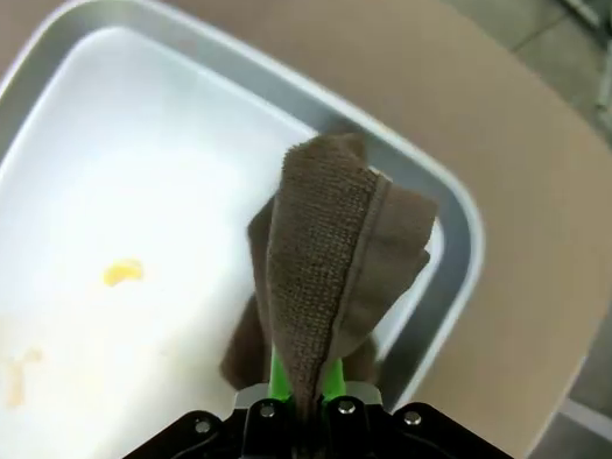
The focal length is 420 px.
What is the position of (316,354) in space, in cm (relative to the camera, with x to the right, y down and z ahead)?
(0.3, 3.4, 11.3)

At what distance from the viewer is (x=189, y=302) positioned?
224mm

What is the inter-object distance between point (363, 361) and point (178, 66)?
199 millimetres

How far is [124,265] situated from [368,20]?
0.20m

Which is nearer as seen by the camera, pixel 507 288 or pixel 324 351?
pixel 324 351

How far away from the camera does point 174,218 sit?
0.22 meters

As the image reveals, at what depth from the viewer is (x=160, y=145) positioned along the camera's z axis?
0.735ft

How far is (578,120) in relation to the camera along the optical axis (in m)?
0.24

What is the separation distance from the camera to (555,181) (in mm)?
240

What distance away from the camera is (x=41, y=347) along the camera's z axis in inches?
8.40

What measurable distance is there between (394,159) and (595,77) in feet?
4.39

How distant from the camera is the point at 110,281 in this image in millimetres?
219

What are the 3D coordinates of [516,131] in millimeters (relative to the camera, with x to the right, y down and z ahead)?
(132, -62, 240)

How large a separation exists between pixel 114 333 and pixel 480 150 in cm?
23.8

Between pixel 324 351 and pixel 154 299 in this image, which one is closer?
pixel 324 351

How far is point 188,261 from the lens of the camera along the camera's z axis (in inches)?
8.84

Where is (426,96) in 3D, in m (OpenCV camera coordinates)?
(0.072, -0.079, 0.239)

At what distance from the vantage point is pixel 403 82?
0.24m

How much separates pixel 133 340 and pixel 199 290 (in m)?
0.05

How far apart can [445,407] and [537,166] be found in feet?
0.52
